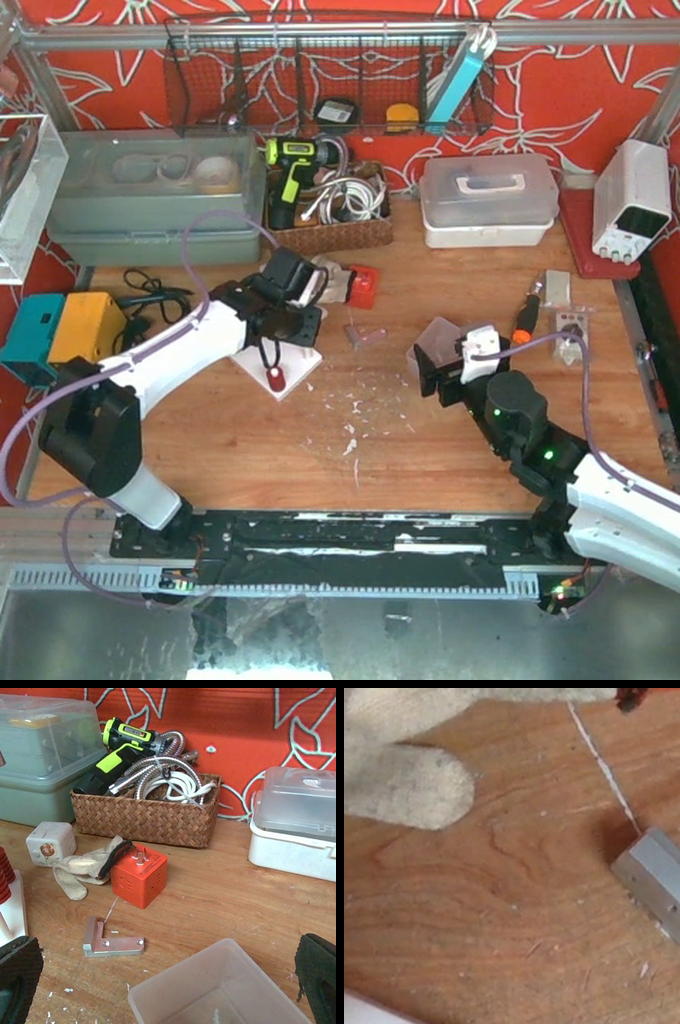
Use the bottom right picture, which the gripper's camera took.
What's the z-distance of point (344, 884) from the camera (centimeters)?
21.0 centimeters.

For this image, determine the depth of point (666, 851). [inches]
8.0 inches.

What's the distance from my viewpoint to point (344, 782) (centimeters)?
21.2 centimeters.

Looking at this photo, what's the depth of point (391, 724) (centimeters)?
18.2 centimeters.

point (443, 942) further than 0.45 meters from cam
No.

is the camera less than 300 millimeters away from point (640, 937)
Yes.

